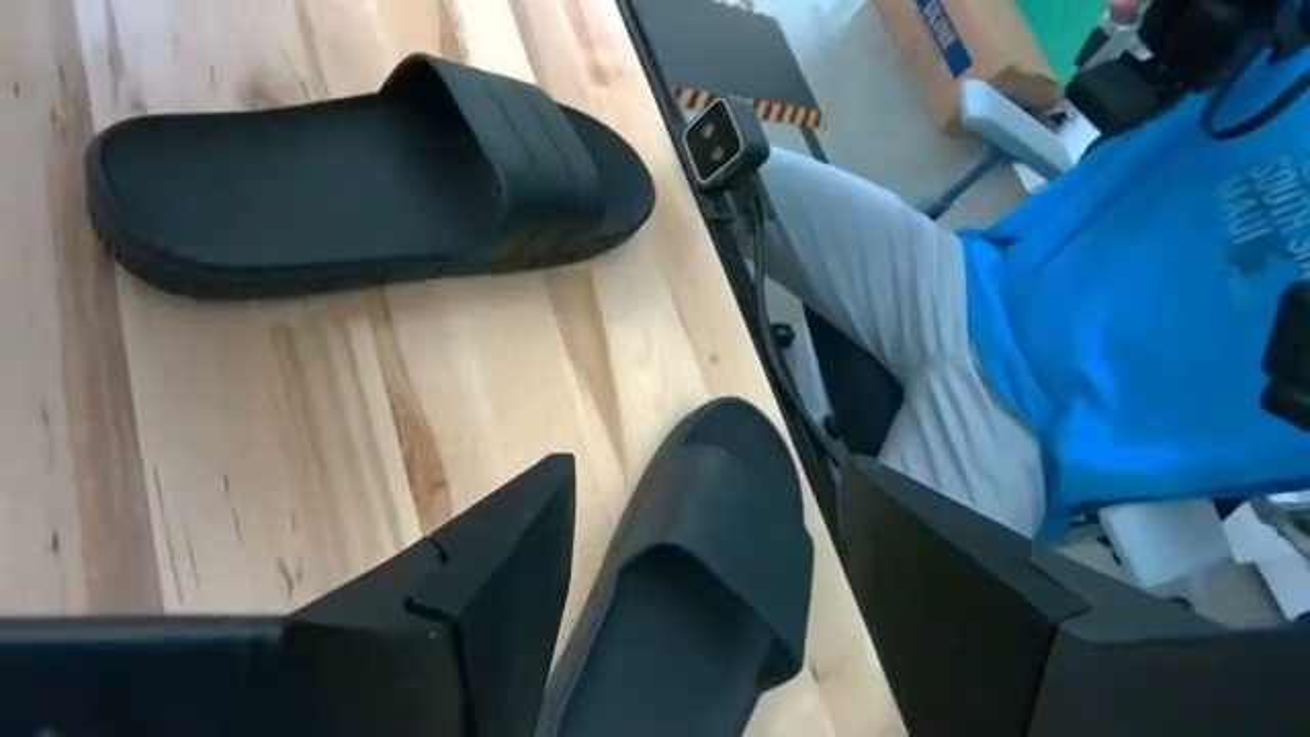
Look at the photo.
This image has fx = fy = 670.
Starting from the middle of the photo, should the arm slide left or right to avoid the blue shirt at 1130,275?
left
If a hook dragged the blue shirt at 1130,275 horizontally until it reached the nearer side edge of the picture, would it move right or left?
right
